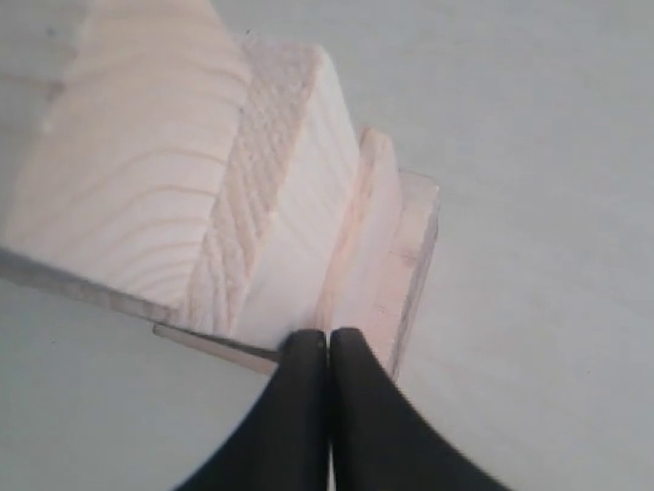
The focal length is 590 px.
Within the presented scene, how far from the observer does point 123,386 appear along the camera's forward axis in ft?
0.923

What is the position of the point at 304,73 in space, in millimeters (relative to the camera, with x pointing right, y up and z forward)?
(-4, 27, 92)

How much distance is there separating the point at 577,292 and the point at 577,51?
0.379 feet

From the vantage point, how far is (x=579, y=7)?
0.288 meters

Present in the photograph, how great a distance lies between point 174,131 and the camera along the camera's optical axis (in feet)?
0.237

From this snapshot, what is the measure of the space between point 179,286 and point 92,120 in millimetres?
33

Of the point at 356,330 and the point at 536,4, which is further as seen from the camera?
the point at 536,4

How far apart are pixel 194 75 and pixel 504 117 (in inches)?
9.21

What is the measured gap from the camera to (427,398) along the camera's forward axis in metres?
0.260

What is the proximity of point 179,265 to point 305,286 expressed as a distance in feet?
0.131

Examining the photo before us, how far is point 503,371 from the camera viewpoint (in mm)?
257

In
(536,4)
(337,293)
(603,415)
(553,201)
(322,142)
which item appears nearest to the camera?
(322,142)

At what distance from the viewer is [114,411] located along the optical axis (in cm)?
28.0

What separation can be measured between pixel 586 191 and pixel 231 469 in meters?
0.238

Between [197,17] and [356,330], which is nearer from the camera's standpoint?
[197,17]

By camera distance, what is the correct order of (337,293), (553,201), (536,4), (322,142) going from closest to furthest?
(322,142) < (337,293) < (553,201) < (536,4)

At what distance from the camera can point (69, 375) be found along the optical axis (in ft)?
0.942

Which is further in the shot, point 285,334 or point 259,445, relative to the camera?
point 285,334

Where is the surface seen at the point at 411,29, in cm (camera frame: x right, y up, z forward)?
(4.3, 11.0, 30.0)

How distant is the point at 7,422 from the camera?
287 millimetres

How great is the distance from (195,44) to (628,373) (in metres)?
0.237

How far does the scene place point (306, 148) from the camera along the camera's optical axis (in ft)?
0.314

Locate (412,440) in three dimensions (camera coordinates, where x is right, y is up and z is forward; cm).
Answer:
(1.1, -2.5, 7.9)
